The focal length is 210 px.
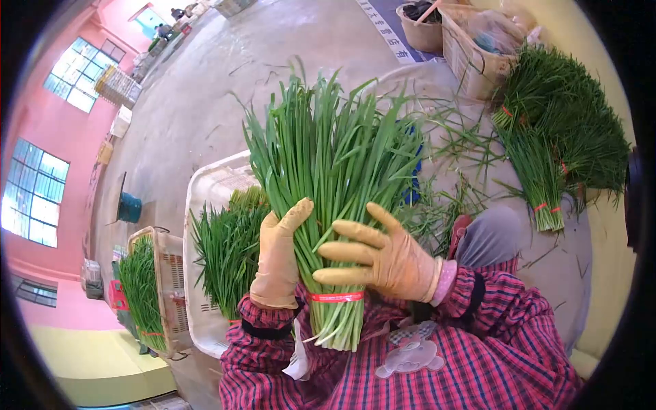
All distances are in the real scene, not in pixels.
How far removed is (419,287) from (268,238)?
0.20 m

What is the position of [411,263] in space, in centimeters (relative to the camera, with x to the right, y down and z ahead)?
(11.6, 8.0, 24.3)

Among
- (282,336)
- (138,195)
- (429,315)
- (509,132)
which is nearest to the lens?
(282,336)

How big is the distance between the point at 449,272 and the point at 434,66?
112.5 centimetres

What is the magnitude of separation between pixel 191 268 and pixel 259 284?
1.830ft

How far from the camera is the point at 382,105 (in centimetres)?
91.7

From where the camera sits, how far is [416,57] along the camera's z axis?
0.93 m

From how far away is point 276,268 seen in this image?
0.781 feet

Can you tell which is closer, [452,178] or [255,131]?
[255,131]

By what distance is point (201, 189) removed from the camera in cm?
71.1

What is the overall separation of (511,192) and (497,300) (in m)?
0.71

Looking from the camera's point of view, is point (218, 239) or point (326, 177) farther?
point (218, 239)

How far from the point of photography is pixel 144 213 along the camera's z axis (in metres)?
1.42

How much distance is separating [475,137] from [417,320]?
2.595ft

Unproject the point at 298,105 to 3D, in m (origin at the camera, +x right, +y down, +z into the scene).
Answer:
(-0.037, -0.155, 0.317)

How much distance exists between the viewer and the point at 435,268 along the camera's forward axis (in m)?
0.24

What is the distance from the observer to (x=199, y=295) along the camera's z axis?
2.082 feet

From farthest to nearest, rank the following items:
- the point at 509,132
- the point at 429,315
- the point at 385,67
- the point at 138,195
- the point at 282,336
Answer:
the point at 138,195 > the point at 385,67 > the point at 509,132 > the point at 429,315 > the point at 282,336

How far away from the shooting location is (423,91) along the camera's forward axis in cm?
85.2

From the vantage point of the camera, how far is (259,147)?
1.018 feet

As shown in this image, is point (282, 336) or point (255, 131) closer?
point (282, 336)

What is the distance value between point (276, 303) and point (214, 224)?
53.8 cm

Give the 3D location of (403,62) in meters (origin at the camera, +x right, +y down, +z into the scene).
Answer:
(0.461, -0.774, 0.933)
